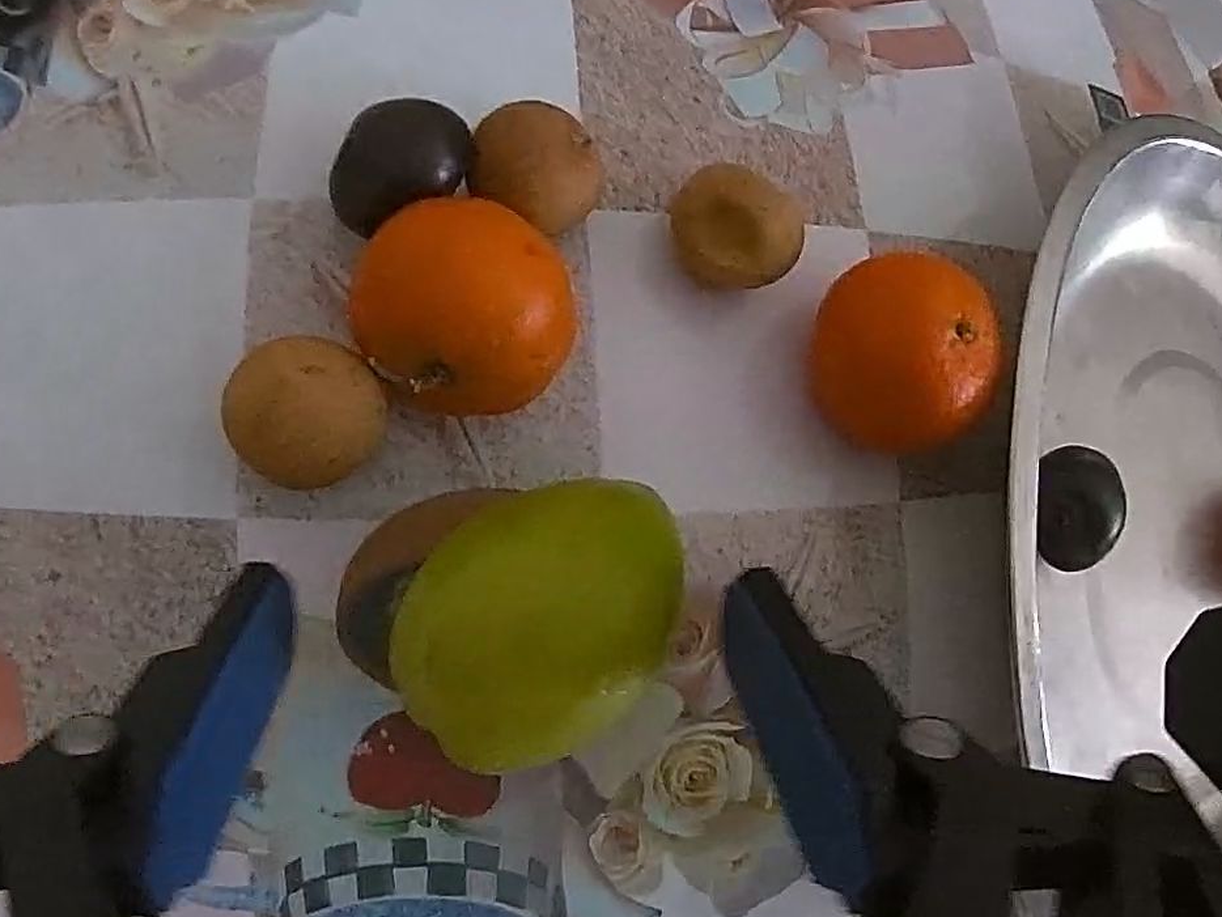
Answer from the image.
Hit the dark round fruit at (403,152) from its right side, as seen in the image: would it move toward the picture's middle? no
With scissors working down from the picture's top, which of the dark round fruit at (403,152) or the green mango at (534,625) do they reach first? the dark round fruit
